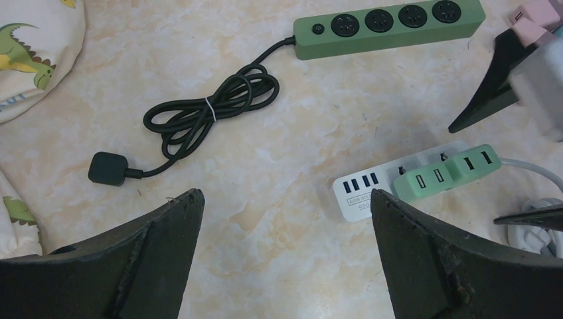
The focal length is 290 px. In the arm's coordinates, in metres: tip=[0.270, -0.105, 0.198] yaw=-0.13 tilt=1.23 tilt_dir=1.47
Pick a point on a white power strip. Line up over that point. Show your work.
White power strip: pixel (352, 186)
Going straight down, the gripper lands at: (297, 235)
Gap right in the picture ≈ 0.061 m
Gap up in the picture ≈ 0.046 m
Picture right, in the arm's axes = (cos(yaw), sin(yaw)) = (cos(-0.13), sin(-0.13)) = (0.992, -0.130)
Picture up, in the arm's axes = (-sin(yaw), cos(yaw)) = (0.130, 0.992)
Move = gap right × picture right + gap up × picture up = 0.061 × (0.992, -0.130) + 0.046 × (0.130, 0.992) = (0.066, 0.038) m
Target = tip + move = (0.270, -0.105) + (0.066, 0.038) = (0.336, -0.067) m
Distance to move = √(0.066² + 0.038²) = 0.076 m
Lined up to begin with (within 0.02 m)? 0.076 ≥ 0.02, so no
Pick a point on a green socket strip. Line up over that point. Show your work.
Green socket strip: pixel (429, 21)
Going straight down, the gripper lands at: (297, 235)
Gap right in the picture ≈ 0.174 m
Gap up in the picture ≈ 0.264 m
Picture right, in the arm's axes = (cos(yaw), sin(yaw)) = (cos(-0.13), sin(-0.13)) = (0.992, -0.130)
Picture up, in the arm's axes = (-sin(yaw), cos(yaw)) = (0.130, 0.992)
Move = gap right × picture right + gap up × picture up = 0.174 × (0.992, -0.130) + 0.264 × (0.130, 0.992) = (0.207, 0.239) m
Target = tip + move = (0.270, -0.105) + (0.207, 0.239) = (0.477, 0.134) m
Distance to move = √(0.207² + 0.239²) = 0.316 m
Lined up to begin with (within 0.02 m)? 0.316 ≥ 0.02, so no
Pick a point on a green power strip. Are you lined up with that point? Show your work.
Green power strip: pixel (423, 182)
Going straight down, the gripper lands at: (297, 235)
Gap right in the picture ≈ 0.116 m
Gap up in the picture ≈ 0.037 m
Picture right, in the arm's axes = (cos(yaw), sin(yaw)) = (cos(-0.13), sin(-0.13)) = (0.992, -0.130)
Picture up, in the arm's axes = (-sin(yaw), cos(yaw)) = (0.130, 0.992)
Move = gap right × picture right + gap up × picture up = 0.116 × (0.992, -0.130) + 0.037 × (0.130, 0.992) = (0.120, 0.022) m
Target = tip + move = (0.270, -0.105) + (0.120, 0.022) = (0.390, -0.083) m
Distance to move = √(0.120² + 0.022²) = 0.122 m
Lined up (within 0.02 m)? 0.122 ≥ 0.02, so no
